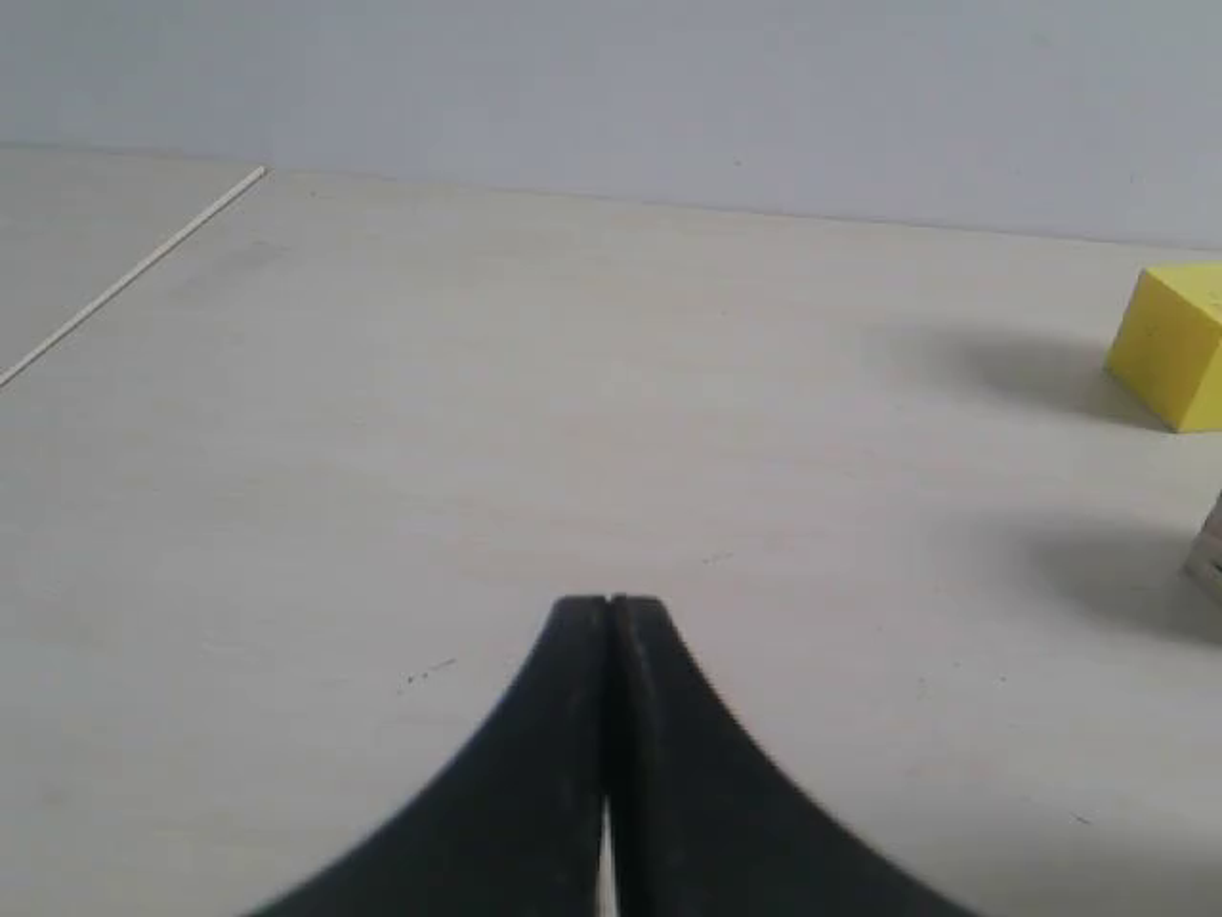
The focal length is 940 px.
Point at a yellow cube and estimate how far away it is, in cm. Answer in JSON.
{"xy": [1177, 342], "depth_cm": 45.6}
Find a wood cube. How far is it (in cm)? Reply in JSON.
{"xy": [1207, 545], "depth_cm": 37.3}
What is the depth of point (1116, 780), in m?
0.303
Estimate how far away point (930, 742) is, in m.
0.313
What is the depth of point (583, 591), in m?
0.365
